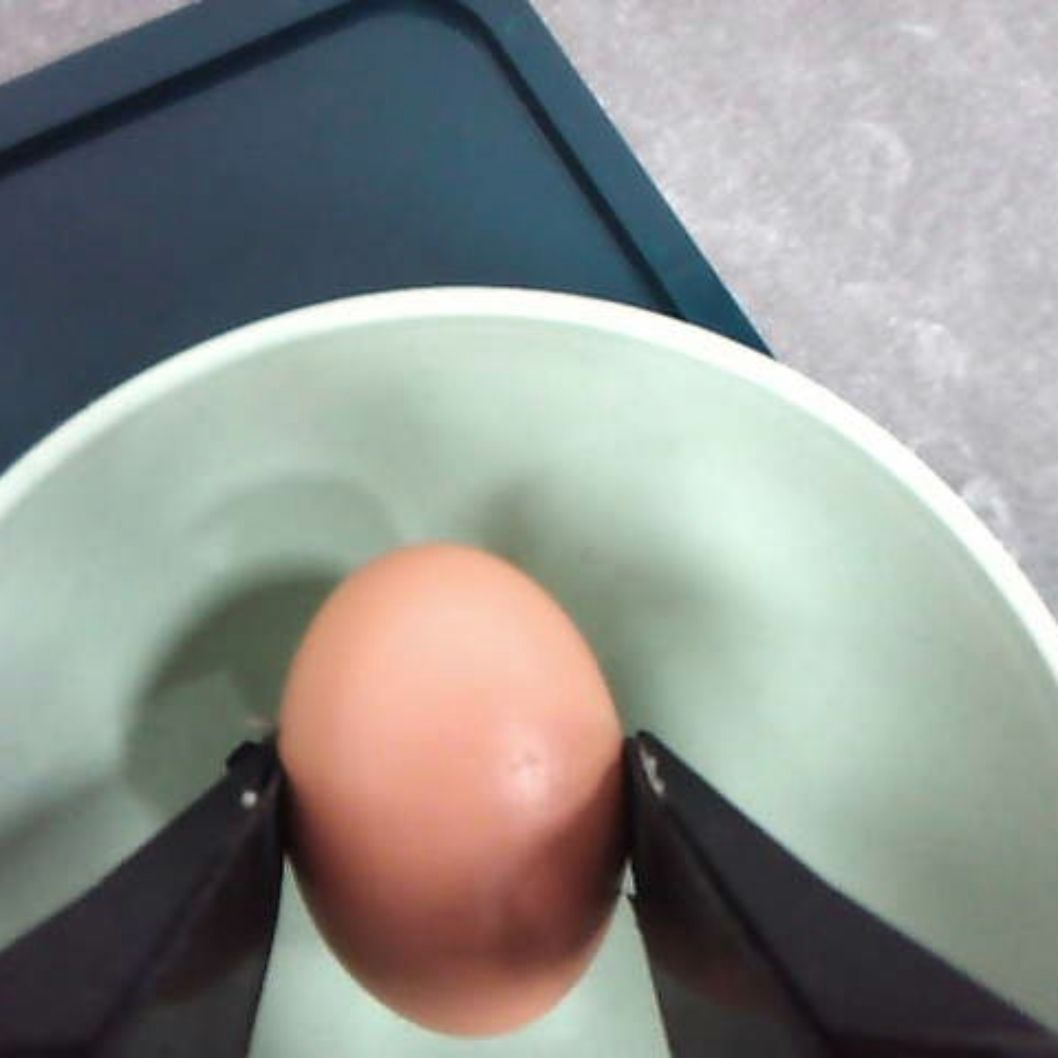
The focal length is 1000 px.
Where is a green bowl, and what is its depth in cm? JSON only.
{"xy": [794, 607], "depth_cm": 13.2}
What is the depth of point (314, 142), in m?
0.183
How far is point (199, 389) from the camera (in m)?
0.113
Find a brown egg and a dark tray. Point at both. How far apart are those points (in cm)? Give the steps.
Brown egg: pixel (450, 726), depth ≈ 10.5 cm
Dark tray: pixel (234, 164), depth ≈ 18.1 cm
Offset across the image ≈ 9.5 cm
Depth offset = 18.1 - 10.5 = 7.6 cm
Distance = √(offset across the image² + depth offset²) = √(9.5² + 7.6²) = 12.2 cm
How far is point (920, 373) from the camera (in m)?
0.185
